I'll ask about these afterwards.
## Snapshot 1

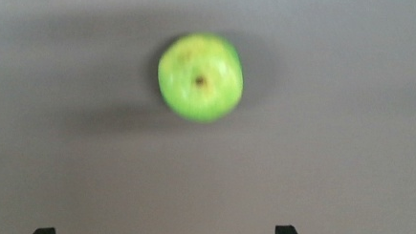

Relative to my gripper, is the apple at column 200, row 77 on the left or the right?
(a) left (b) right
b
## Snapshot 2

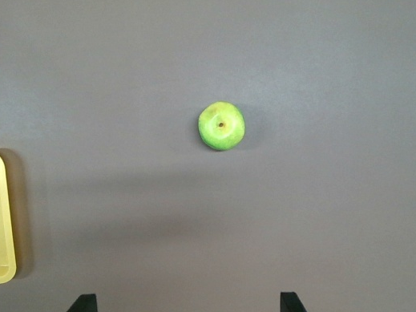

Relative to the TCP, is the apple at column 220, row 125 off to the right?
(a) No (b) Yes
b
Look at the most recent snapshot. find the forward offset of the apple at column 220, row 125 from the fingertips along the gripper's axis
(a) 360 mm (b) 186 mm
a
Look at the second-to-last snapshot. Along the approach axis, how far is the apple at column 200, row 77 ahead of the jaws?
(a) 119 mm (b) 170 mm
b
